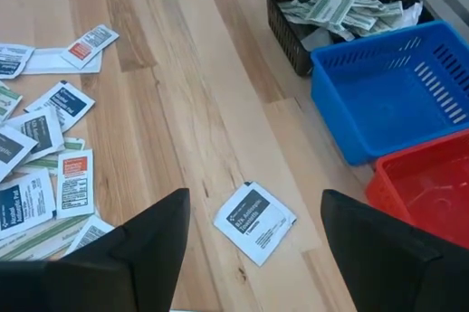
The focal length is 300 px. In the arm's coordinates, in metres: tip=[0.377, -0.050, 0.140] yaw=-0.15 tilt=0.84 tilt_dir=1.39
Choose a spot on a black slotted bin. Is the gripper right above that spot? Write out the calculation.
Black slotted bin: at (287, 31)
Going straight down, the gripper lands at: (235, 255)
Gap right in the picture ≈ 0.054 m
Gap up in the picture ≈ 0.216 m
Picture right, in the arm's axes = (cos(yaw), sin(yaw)) = (cos(-0.15), sin(-0.15)) = (0.989, -0.149)
Picture up, in the arm's axes = (-sin(yaw), cos(yaw)) = (0.149, 0.989)
Move = gap right × picture right + gap up × picture up = 0.054 × (0.989, -0.149) + 0.216 × (0.149, 0.989) = (0.086, 0.206) m
Goal = tip + move = (0.377, -0.050) + (0.086, 0.206) = (0.463, 0.156) m
Length of the move = √(0.086² + 0.206²) = 0.223 m
Lined up (within 0.02 m)? 0.223 ≥ 0.02, so no
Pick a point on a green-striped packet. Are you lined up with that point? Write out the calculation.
Green-striped packet: at (33, 244)
Going straight down, the gripper lands at: (235, 255)
Gap right in the picture ≈ -0.166 m
Gap up in the picture ≈ 0.007 m
Picture right, in the arm's axes = (cos(yaw), sin(yaw)) = (cos(-0.15), sin(-0.15)) = (0.989, -0.149)
Picture up, in the arm's axes = (-sin(yaw), cos(yaw)) = (0.149, 0.989)
Move = gap right × picture right + gap up × picture up = -0.166 × (0.989, -0.149) + 0.007 × (0.149, 0.989) = (-0.163, 0.032) m
Goal = tip + move = (0.377, -0.050) + (-0.163, 0.032) = (0.214, -0.018) m
Length of the move = √((-0.163)² + 0.032²) = 0.166 m
Lined up (within 0.02 m)? 0.166 ≥ 0.02, so no
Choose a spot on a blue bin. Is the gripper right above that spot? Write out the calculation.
Blue bin: at (406, 87)
Going straight down, the gripper lands at: (235, 255)
Gap right in the picture ≈ 0.191 m
Gap up in the picture ≈ 0.176 m
Picture right, in the arm's axes = (cos(yaw), sin(yaw)) = (cos(-0.15), sin(-0.15)) = (0.989, -0.149)
Picture up, in the arm's axes = (-sin(yaw), cos(yaw)) = (0.149, 0.989)
Move = gap right × picture right + gap up × picture up = 0.191 × (0.989, -0.149) + 0.176 × (0.149, 0.989) = (0.215, 0.146) m
Goal = tip + move = (0.377, -0.050) + (0.215, 0.146) = (0.592, 0.096) m
Length of the move = √(0.215² + 0.146²) = 0.260 m
Lined up (within 0.02 m)? 0.260 ≥ 0.02, so no
